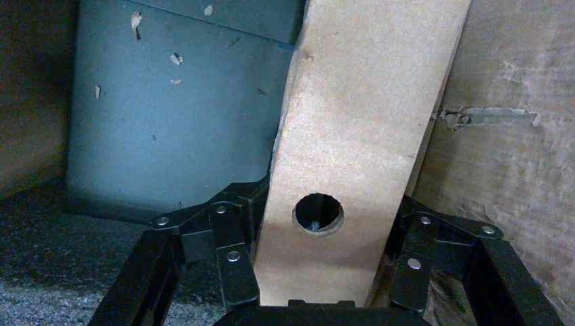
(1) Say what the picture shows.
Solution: A black gripper is positioned around a pale tan piece with a round hole, between a scuffed blue-green panel and a worn brown surface.
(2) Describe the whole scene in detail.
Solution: Black gripper fingers with visible screws sit on either side of a long, pale tan piece with a round hole near its lower end. To the left is a dark blue-green panel with small pale chips or scuffs, above a dark, speckled surface. On the right is a worn brown surface with a torn or gouged mark.
(3) The spot at pixel [65, 85] or the box at [359, 136]: which one is nearer the camera?
Solution: The box at [359, 136].
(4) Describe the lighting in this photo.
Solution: Dim and uneven, with dark corners
